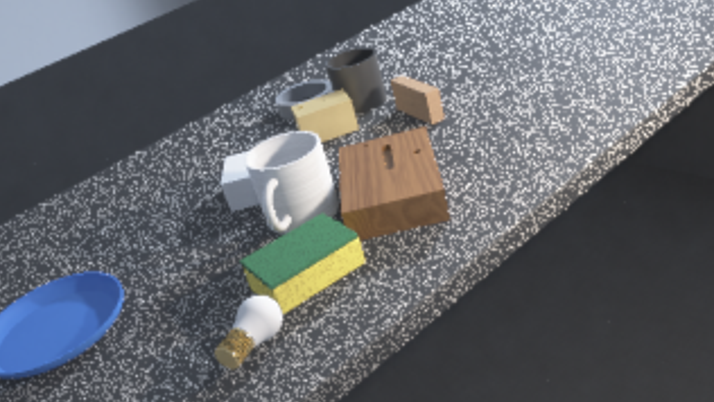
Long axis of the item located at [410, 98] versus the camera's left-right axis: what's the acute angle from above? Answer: 61°
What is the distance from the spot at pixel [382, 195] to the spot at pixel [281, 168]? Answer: 112 millimetres
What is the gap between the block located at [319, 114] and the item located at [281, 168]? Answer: 134 millimetres
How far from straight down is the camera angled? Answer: 61°
